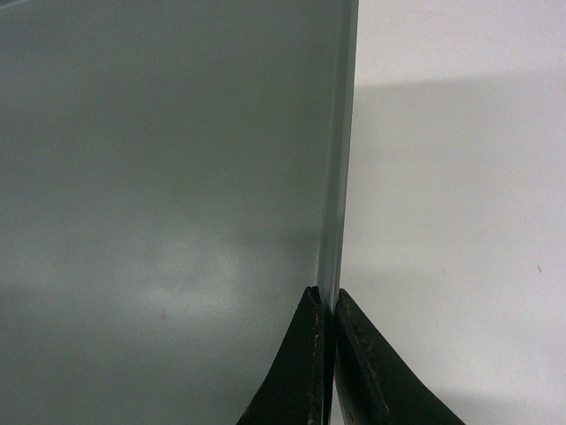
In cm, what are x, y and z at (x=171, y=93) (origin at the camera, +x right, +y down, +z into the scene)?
(-5.0, -5.3, 14.9)

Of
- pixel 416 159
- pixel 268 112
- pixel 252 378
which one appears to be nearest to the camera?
pixel 252 378

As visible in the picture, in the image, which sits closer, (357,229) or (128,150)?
(128,150)

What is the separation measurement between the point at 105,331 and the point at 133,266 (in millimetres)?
25

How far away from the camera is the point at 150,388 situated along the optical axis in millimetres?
117

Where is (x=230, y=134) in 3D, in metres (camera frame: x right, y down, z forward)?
(-0.023, -0.032, 0.134)

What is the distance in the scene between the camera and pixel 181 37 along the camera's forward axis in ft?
0.516

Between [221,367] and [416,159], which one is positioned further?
[416,159]

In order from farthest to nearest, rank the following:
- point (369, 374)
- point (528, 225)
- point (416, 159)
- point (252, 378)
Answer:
point (416, 159)
point (528, 225)
point (252, 378)
point (369, 374)

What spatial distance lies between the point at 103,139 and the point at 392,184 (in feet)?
0.657

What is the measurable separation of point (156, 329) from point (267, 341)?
0.041m

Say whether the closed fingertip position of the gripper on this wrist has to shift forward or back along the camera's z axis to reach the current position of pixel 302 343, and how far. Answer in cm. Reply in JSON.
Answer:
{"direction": "back", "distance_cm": 2.5}

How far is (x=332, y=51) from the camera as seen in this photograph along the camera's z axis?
13.2 centimetres

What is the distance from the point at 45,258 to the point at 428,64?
1.035 ft

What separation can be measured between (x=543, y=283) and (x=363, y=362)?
8.05 inches

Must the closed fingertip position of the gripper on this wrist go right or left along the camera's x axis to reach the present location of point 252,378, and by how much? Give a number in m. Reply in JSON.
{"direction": "left", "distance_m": 0.021}

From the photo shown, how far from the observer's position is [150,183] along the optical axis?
0.455 ft

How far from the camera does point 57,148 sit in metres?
0.162

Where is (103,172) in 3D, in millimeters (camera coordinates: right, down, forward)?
(-78, -20, 149)

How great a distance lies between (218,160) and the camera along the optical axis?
13.2 centimetres

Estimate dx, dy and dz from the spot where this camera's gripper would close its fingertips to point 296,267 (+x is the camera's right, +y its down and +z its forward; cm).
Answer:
(-0.7, -0.7, 1.1)

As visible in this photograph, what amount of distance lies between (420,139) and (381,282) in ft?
0.397

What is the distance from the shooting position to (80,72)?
174 mm

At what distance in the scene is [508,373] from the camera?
0.207 m

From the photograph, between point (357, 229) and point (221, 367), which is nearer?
point (221, 367)

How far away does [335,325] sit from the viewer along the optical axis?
0.287 feet

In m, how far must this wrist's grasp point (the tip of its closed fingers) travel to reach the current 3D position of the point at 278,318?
0.017
